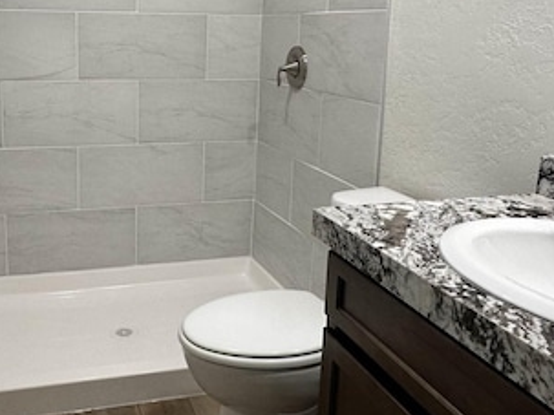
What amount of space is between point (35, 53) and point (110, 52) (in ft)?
1.01

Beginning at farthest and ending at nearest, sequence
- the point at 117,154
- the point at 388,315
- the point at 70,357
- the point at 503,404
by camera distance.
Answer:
the point at 117,154 → the point at 70,357 → the point at 388,315 → the point at 503,404

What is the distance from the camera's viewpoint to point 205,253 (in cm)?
276

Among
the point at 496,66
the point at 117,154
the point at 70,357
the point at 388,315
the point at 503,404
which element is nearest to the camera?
the point at 503,404

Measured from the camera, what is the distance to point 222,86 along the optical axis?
2532 millimetres

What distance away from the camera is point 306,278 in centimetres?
235

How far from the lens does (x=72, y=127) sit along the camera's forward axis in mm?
2318

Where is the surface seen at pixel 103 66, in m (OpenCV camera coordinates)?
(-0.72, -0.58, 2.29)

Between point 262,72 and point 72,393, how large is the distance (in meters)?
1.50

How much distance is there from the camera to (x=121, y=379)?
1.96m

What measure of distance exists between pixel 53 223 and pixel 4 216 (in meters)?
0.21

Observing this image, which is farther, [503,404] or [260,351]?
[260,351]

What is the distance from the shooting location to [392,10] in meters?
1.77

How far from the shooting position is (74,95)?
7.47ft

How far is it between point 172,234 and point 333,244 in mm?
1707

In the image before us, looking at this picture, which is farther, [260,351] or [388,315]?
[260,351]

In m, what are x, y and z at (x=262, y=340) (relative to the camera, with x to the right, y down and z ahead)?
(-0.05, 0.33, 1.55)

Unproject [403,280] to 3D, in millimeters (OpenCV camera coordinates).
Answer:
(171, 99, 905)

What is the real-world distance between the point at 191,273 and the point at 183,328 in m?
1.17

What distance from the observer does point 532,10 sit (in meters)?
1.34

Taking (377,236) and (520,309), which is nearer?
(520,309)

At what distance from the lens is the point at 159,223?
2.63 meters

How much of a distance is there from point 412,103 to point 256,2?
1.04m
